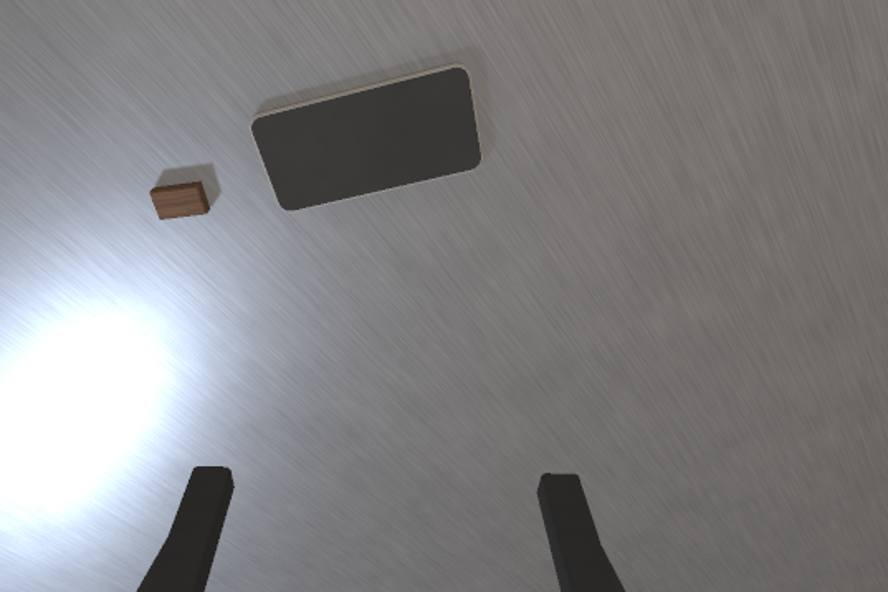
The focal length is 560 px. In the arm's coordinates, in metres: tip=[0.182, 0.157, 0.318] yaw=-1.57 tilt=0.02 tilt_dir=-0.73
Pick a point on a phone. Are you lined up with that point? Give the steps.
Phone: pixel (371, 138)
Where the gripper would land: (386, 119)
Offset right in the picture ≈ -0.010 m
Offset up in the picture ≈ -0.013 m
Picture right, in the arm's axes = (cos(yaw), sin(yaw)) = (cos(-1.57), sin(-1.57)) = (0.001, -1.000)
Picture up, in the arm's axes = (-sin(yaw), cos(yaw)) = (1.000, 0.001)
Move = offset right × picture right + offset up × picture up = -0.010 × (0.001, -1.000) + (-0.013) × (1.000, 0.001) = (-0.013, 0.010) m
Goal = tip + move = (0.182, 0.157) + (-0.013, 0.010) = (0.169, 0.167) m
Distance to move = √((-0.013)² + 0.010²) = 0.016 m
Lined up (within 0.02 m)? 0.016 < 0.02, so yes
